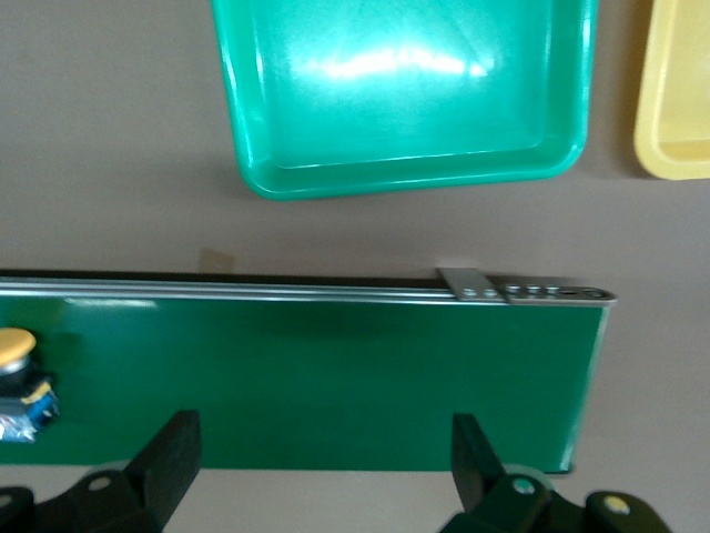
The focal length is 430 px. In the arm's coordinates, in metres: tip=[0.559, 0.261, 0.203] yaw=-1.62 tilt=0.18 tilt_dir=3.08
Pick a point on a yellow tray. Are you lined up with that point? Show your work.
Yellow tray: at (671, 139)
Spot straight below the gripper: (340, 291)
Error right in the picture ≈ 0.255 m
Error up in the picture ≈ 0.102 m
Picture right, in the arm's axes = (cos(yaw), sin(yaw)) = (cos(-1.62), sin(-1.62)) = (-0.049, -0.999)
Picture up, in the arm's axes = (-sin(yaw), cos(yaw)) = (0.999, -0.049)
Move = error right × picture right + error up × picture up = 0.255 × (-0.049, -0.999) + 0.102 × (0.999, -0.049) = (0.089, -0.260) m
Goal = tip + move = (0.559, 0.261) + (0.089, -0.260) = (0.648, 0.001) m
Length of the move = √(0.089² + (-0.260)²) = 0.275 m
Lined up (within 0.02 m)? 0.275 ≥ 0.02, so no
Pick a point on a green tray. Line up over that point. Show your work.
Green tray: at (356, 97)
Spot straight below the gripper: (340, 291)
Error right in the picture ≈ 0.012 m
Error up in the picture ≈ 0.133 m
Picture right, in the arm's axes = (cos(yaw), sin(yaw)) = (cos(-1.62), sin(-1.62)) = (-0.049, -0.999)
Picture up, in the arm's axes = (-sin(yaw), cos(yaw)) = (0.999, -0.049)
Move = error right × picture right + error up × picture up = 0.012 × (-0.049, -0.999) + 0.133 × (0.999, -0.049) = (0.132, -0.019) m
Goal = tip + move = (0.559, 0.261) + (0.132, -0.019) = (0.691, 0.242) m
Length of the move = √(0.132² + (-0.019)²) = 0.133 m
Lined up already (within 0.02 m)? 0.133 ≥ 0.02, so no
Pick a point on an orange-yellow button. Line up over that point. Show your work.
Orange-yellow button: at (18, 341)
Spot straight below the gripper: (340, 291)
Error right in the picture ≈ -0.224 m
Error up in the picture ≈ -0.028 m
Picture right, in the arm's axes = (cos(yaw), sin(yaw)) = (cos(-1.62), sin(-1.62)) = (-0.049, -0.999)
Picture up, in the arm's axes = (-sin(yaw), cos(yaw)) = (0.999, -0.049)
Move = error right × picture right + error up × picture up = -0.224 × (-0.049, -0.999) + (-0.028) × (0.999, -0.049) = (-0.017, 0.225) m
Goal = tip + move = (0.559, 0.261) + (-0.017, 0.225) = (0.542, 0.486) m
Length of the move = √((-0.017)² + 0.225²) = 0.226 m
Lined up already (within 0.02 m)? 0.226 ≥ 0.02, so no
